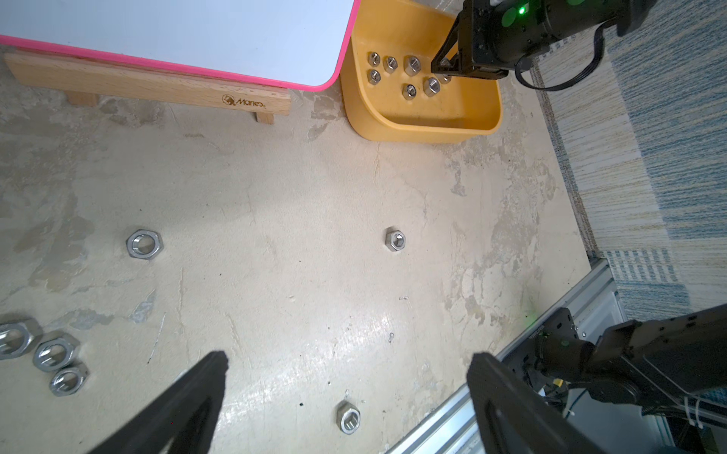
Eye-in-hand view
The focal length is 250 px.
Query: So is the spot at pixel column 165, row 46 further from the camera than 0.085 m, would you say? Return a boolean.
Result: True
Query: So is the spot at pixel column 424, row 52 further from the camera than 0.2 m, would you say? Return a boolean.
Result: True
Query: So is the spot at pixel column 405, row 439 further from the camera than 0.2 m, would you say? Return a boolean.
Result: True
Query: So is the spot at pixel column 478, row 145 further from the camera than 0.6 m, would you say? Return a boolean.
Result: False
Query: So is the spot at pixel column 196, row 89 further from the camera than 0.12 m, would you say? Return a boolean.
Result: True
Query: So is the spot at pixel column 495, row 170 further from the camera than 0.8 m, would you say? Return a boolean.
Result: False
